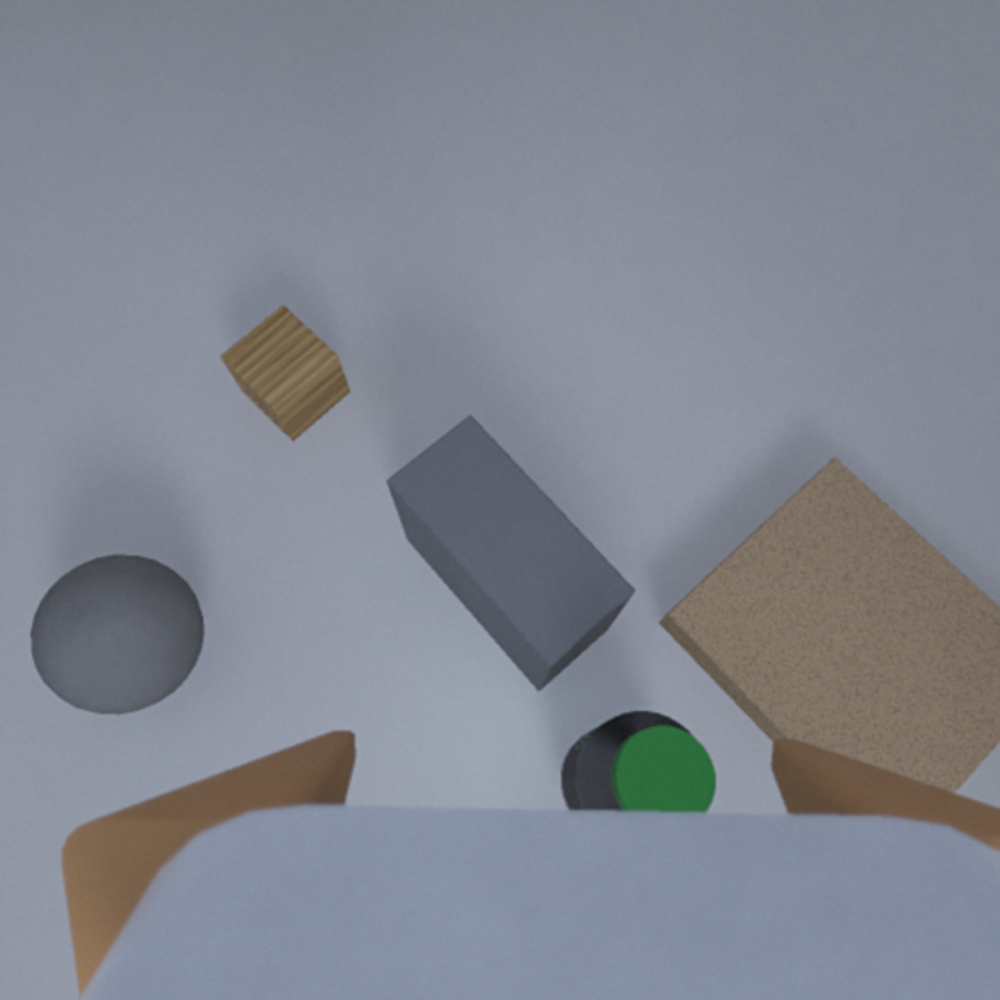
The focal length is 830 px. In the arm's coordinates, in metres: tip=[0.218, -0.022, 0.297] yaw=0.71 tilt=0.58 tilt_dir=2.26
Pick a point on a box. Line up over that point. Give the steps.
Box: at (508, 552)
Where the gripper would land: (523, 772)
Gap right in the image ≈ -0.009 m
Gap up in the image ≈ 0.077 m
Image right, in the arm's axes = (cos(yaw), sin(yaw)) = (cos(0.71), sin(0.71)) = (0.758, 0.652)
Image up, in the arm's axes = (-sin(yaw), cos(yaw)) = (-0.652, 0.758)
Move = gap right × image right + gap up × image up = -0.009 × (0.758, 0.652) + 0.077 × (-0.652, 0.758) = (-0.057, 0.052) m
New position = tip + move = (0.218, -0.022) + (-0.057, 0.052) = (0.161, 0.030) m
Length of the move = √((-0.057)² + 0.052²) = 0.077 m
Lined up to begin with (within 0.02 m)? 0.077 ≥ 0.02, so no
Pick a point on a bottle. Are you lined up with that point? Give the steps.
Bottle: at (638, 766)
Where the gripper would land: (523, 772)
Gap right in the image ≈ 0.030 m
Gap up in the image ≈ 0.000 m
Image right, in the arm's axes = (cos(yaw), sin(yaw)) = (cos(0.71), sin(0.71)) = (0.758, 0.652)
Image up, in the arm's axes = (-sin(yaw), cos(yaw)) = (-0.652, 0.758)
Move = gap right × image right + gap up × image up = 0.030 × (0.758, 0.652) + 0.000 × (-0.652, 0.758) = (0.023, 0.020) m
New position = tip + move = (0.218, -0.022) + (0.023, 0.020) = (0.241, -0.002) m
Length of the move = √(0.023² + 0.020²) = 0.030 m
Lined up (within 0.02 m)? 0.030 ≥ 0.02, so no
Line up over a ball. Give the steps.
Ball: at (116, 634)
Where the gripper would land: (523, 772)
Gap right in the image ≈ -0.159 m
Gap up in the image ≈ 0.046 m
Image right, in the arm's axes = (cos(yaw), sin(yaw)) = (cos(0.71), sin(0.71)) = (0.758, 0.652)
Image up, in the arm's axes = (-sin(yaw), cos(yaw)) = (-0.652, 0.758)
Move = gap right × image right + gap up × image up = -0.159 × (0.758, 0.652) + 0.046 × (-0.652, 0.758) = (-0.151, -0.069) m
New position = tip + move = (0.218, -0.022) + (-0.151, -0.069) = (0.067, -0.091) m
Length of the move = √((-0.151)² + (-0.069)²) = 0.166 m
Lined up to begin with (within 0.02 m)? 0.166 ≥ 0.02, so no
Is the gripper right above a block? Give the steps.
Block: at (288, 372)
Where the gripper would land: (523, 772)
Gap right in the image ≈ -0.112 m
Gap up in the image ≈ 0.174 m
Image right, in the arm's axes = (cos(yaw), sin(yaw)) = (cos(0.71), sin(0.71)) = (0.758, 0.652)
Image up, in the arm's axes = (-sin(yaw), cos(yaw)) = (-0.652, 0.758)
Move = gap right × image right + gap up × image up = -0.112 × (0.758, 0.652) + 0.174 × (-0.652, 0.758) = (-0.198, 0.059) m
New position = tip + move = (0.218, -0.022) + (-0.198, 0.059) = (0.020, 0.037) m
Length of the move = √((-0.198)² + 0.059²) = 0.207 m
Lined up (within 0.02 m)? 0.207 ≥ 0.02, so no
